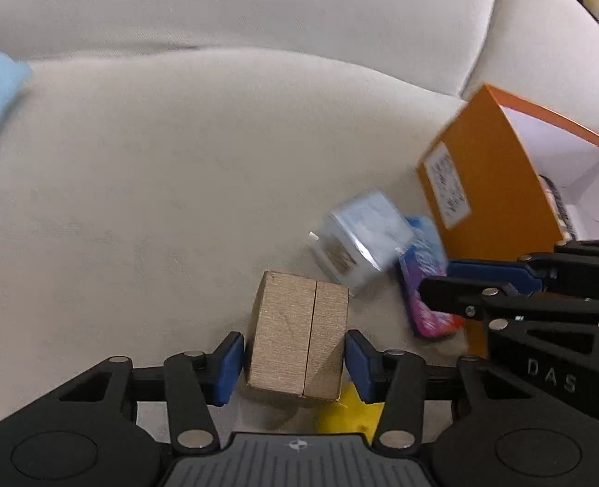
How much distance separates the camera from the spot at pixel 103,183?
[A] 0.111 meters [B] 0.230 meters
B
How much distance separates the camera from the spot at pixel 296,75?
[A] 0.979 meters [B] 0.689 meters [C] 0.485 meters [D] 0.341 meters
D
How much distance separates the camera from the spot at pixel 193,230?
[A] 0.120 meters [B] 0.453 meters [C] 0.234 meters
C
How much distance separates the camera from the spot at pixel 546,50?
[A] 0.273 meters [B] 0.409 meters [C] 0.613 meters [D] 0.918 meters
B
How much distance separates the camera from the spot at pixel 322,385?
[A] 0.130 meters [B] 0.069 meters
A
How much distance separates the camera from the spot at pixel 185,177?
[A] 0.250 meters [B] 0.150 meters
A
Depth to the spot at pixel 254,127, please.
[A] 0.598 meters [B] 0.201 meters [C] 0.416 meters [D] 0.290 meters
D
